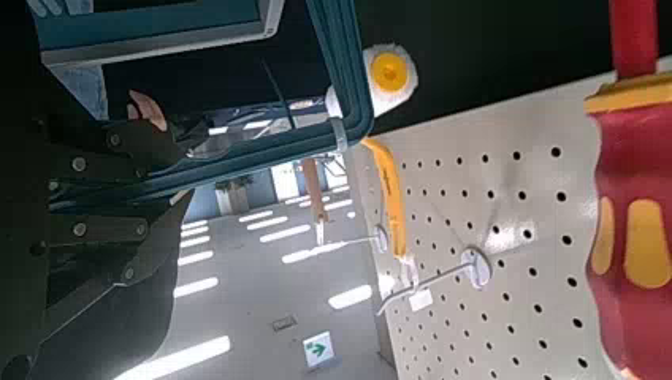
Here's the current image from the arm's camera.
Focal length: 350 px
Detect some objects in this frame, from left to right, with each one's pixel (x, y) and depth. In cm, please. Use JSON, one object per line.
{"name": "green exit sign", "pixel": [319, 349], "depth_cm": 279.2}
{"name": "yellow handled tool", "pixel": [390, 184], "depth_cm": 27.5}
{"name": "metal pegboard hook", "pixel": [477, 268], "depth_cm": 29.9}
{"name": "white pegboard", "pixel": [512, 181], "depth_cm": 25.0}

